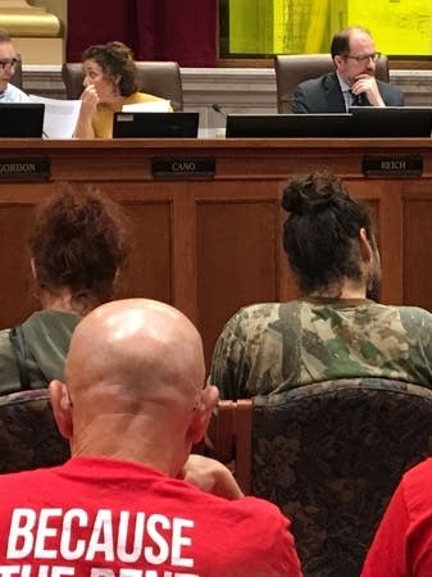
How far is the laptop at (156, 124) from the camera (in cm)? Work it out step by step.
Endpoints: (112, 126), (198, 125)
Physical size ~ 28.2 cm
Size in the image = sqrt((198 - 112)**2 + (126 - 125)**2) = 86 px
Focal length ~ 1460 px
Depth = focal length * physical size / size in the image = 1460 * 28.2 / 86 = 478.7 cm
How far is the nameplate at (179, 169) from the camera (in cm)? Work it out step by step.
Endpoints: (151, 168), (216, 167)
Physical size ~ 20.6 cm
Size in the image = sqrt((216 - 151)**2 + (168 - 167)**2) = 65 px
Depth = focal length * physical size / size in the image = 1460 * 20.6 / 65 = 462.7 cm
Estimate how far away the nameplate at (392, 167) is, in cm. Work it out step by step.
Endpoints: (361, 165), (423, 165)
Physical size ~ 20.3 cm
Size in the image = 423 - 361 = 62 px
Depth = focal length * physical size / size in the image = 1460 * 20.3 / 62 = 478.0 cm
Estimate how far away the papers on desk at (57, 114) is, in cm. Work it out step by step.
Endpoints: (30, 102), (80, 102)
Physical size ~ 19.2 cm
Size in the image = 80 - 30 = 50 px
Depth = focal length * physical size / size in the image = 1460 * 19.2 / 50 = 560.6 cm
